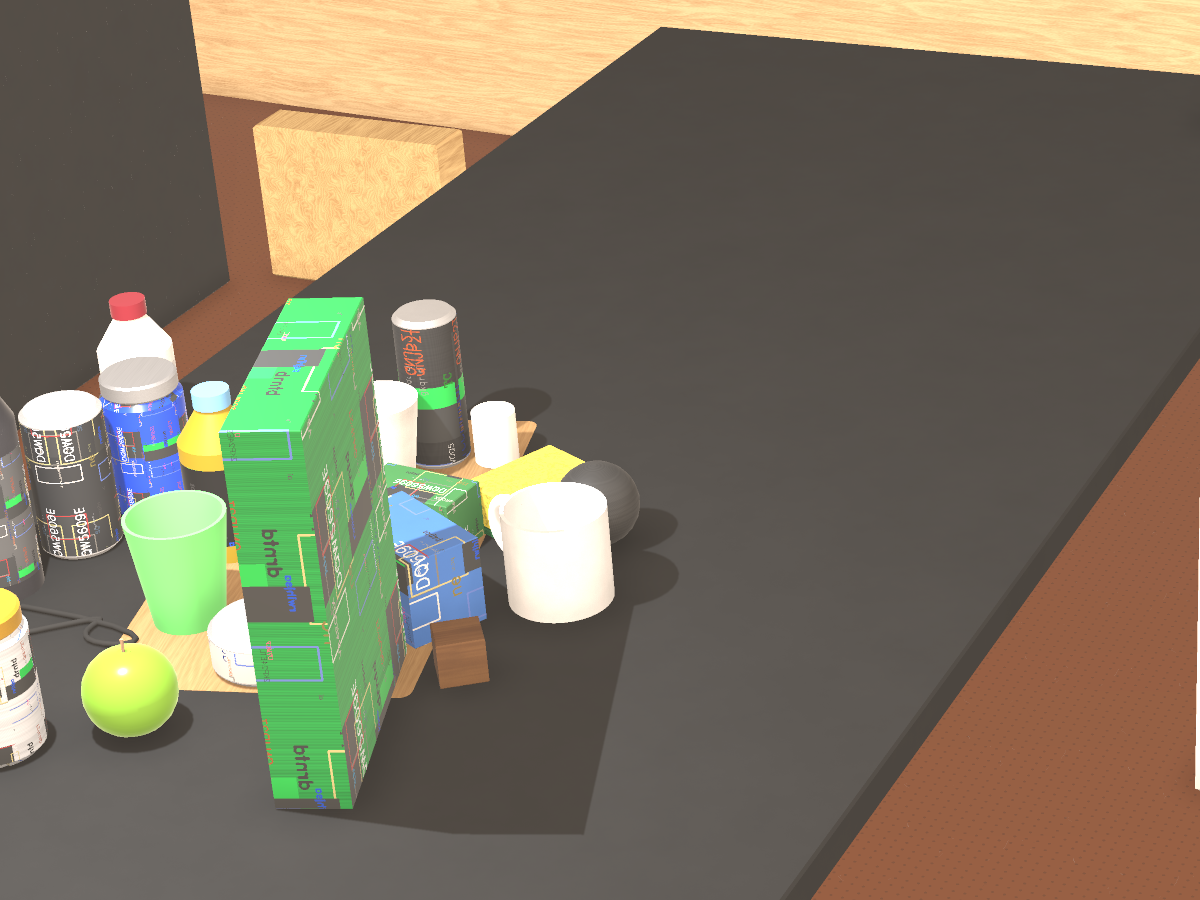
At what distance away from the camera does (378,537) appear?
6.842ft

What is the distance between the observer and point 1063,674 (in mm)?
3591

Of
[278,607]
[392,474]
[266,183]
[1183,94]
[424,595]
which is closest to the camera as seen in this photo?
[278,607]

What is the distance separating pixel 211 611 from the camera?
2223 millimetres

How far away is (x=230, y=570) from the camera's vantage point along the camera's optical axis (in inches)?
91.00

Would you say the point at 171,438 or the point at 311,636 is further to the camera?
the point at 171,438

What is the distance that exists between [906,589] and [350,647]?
45.1 cm

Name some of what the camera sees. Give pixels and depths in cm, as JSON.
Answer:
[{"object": "box", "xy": [315, 550], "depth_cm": 190.4}]

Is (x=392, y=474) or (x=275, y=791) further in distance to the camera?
(x=392, y=474)

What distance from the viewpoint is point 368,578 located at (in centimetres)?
205.2

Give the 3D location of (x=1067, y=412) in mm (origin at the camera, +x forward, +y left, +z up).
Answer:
(2444, -388, 31)

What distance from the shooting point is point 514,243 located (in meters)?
2.862

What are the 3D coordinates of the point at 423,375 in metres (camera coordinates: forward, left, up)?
(2.397, 0.144, 0.061)

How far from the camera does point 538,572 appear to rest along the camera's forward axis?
218.1cm

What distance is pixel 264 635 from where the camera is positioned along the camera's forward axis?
193.9cm

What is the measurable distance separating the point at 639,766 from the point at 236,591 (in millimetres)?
420

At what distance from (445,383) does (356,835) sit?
0.539 m

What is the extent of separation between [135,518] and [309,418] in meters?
0.384
